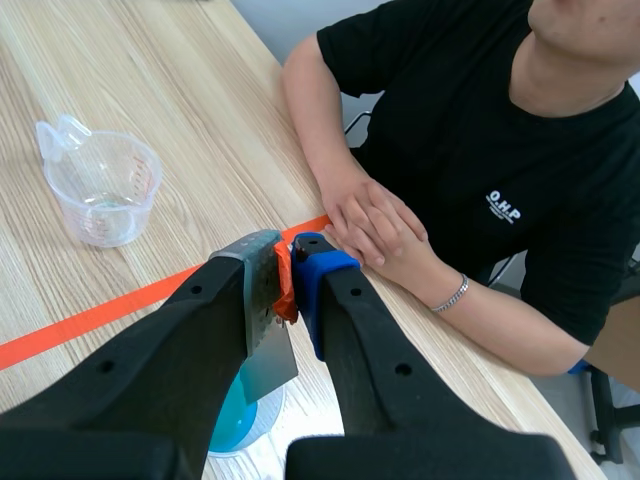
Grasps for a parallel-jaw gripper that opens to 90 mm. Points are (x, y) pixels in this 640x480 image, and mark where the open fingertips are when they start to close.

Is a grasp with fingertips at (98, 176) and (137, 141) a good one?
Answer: Yes

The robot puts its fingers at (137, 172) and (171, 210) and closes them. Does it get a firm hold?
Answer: No

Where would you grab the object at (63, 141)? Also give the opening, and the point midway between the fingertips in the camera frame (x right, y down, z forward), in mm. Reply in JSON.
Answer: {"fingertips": [[105, 204], [113, 250]], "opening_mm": 50, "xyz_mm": [-195, -10, 349]}

